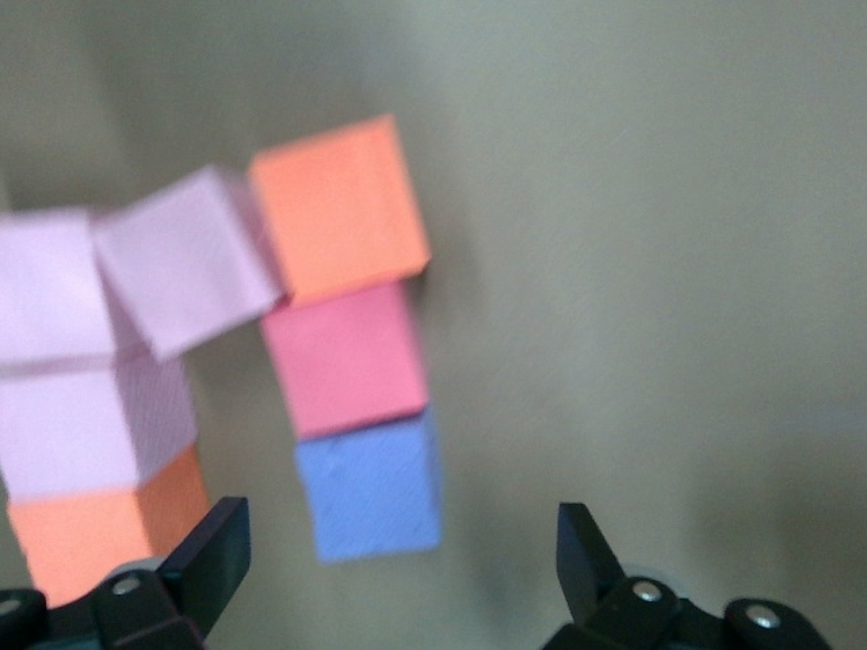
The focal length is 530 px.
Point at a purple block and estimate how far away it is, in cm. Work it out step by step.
Position in the image: (184, 256)
Endpoints: (158, 192), (226, 329)
Span in pixels = sqrt((226 - 158)**2 + (329 - 192)**2) = 153 px
Real span ~ 6.2 cm
Depth = focal length * real span / span in pixels = 530 * 6.2 / 153 = 21.5 cm
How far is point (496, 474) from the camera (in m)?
0.303
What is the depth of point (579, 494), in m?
0.305
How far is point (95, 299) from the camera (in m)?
0.223
